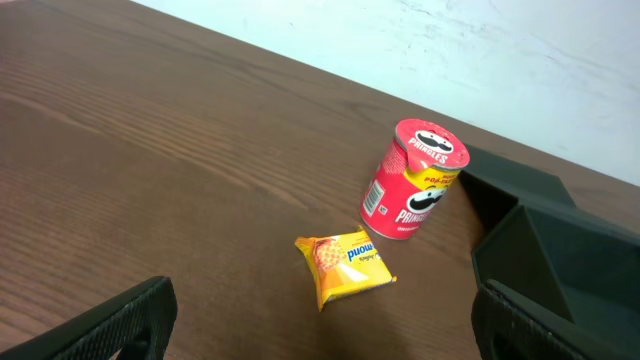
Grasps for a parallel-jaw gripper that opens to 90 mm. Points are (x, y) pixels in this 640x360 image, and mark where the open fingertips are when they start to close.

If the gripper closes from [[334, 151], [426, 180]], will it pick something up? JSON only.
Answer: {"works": false, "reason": "finger_hits_object"}

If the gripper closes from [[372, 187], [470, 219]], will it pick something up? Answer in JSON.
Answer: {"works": false, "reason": "slips"}

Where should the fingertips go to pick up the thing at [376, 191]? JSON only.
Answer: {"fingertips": [[377, 144], [460, 190]]}

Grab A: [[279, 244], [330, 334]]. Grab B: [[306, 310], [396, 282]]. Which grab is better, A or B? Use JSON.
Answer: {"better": "B", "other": "slips"}

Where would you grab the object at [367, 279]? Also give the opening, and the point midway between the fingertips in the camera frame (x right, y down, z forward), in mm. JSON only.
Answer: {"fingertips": [[327, 233], [373, 317]], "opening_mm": 84, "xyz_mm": [22, 78, 277]}

